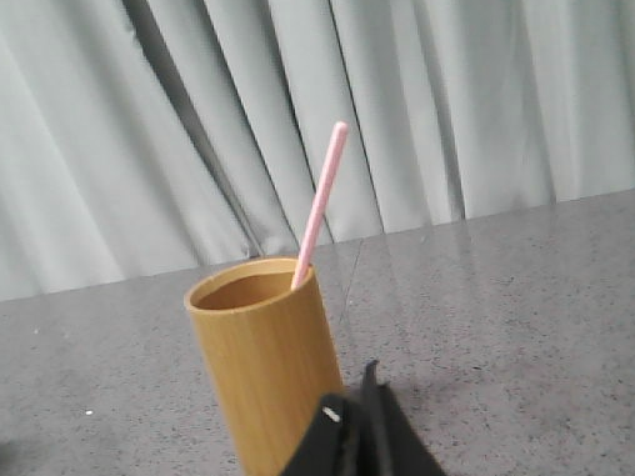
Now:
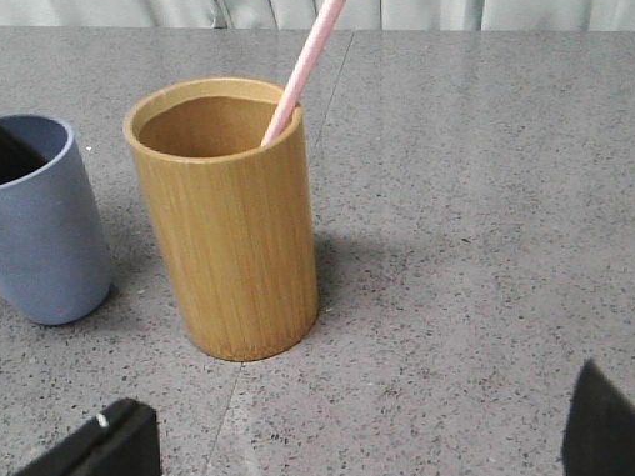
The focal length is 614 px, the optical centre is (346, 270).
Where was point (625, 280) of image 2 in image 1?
[620, 373]
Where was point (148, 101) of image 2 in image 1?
[200, 285]
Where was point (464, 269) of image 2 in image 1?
[478, 389]
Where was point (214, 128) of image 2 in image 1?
[251, 300]
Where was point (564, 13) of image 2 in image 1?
[531, 193]
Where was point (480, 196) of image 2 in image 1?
[484, 334]
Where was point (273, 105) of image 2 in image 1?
[292, 272]
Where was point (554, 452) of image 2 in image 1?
out of view
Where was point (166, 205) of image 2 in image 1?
[219, 353]
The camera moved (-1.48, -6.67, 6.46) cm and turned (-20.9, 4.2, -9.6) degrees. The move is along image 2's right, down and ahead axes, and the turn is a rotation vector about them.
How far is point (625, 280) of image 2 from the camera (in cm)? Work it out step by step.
Match in image 1: (620, 373)
Lens distortion: small
With the camera's turn undone = (620, 373) rotated by (20.9, -4.2, 9.6) degrees = (564, 187)
Parallax in y = 187 - 280 = -93 px
Pixels from centre = 187 - 270 = -83 px
Depth = (focal length · move down - pixels from centre · move ahead) / parallax = (614 · (-6.67) - (-83) · 6.46) / (-93) = (-4095.38 - (-536.18)) / (-93) = -3559.2 / (-93) = 38.3 cm
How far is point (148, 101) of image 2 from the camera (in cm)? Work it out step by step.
Match in image 1: (200, 285)
Lens distortion: small
With the camera's turn undone = (200, 285) rotated by (20.9, -4.2, 9.6) degrees = (159, 19)
Parallax in y = 19 - 101 = -82 px
Pixels from centre = 19 - 270 = -251 px
Depth = (focal length · move down - pixels from centre · move ahead) / parallax = (614 · (-6.67) - (-251) · 6.46) / (-82) = (-4095.38 - (-1621.46)) / (-82) = -2473.92 / (-82) = 30.2 cm
